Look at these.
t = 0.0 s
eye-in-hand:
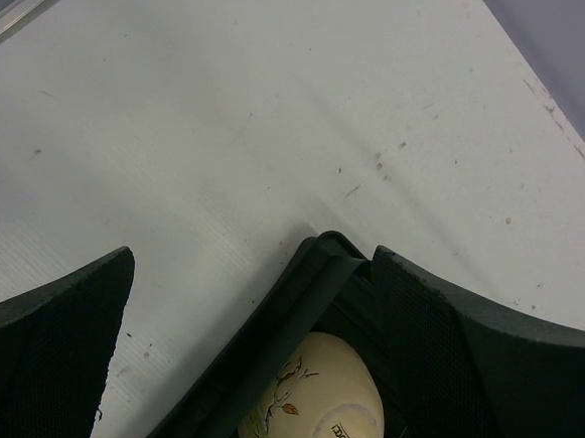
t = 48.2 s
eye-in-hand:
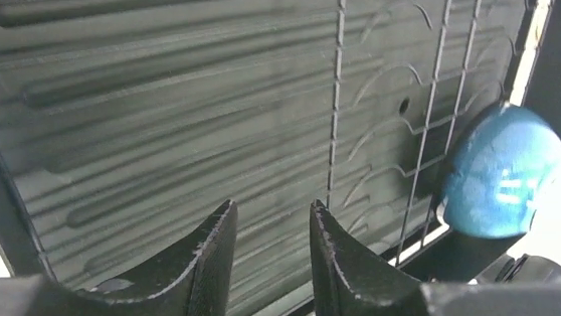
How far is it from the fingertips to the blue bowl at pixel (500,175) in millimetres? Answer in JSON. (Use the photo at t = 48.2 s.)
{"result_mm": 234}
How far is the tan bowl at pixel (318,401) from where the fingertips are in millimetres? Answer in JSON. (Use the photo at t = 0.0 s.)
{"result_mm": 150}
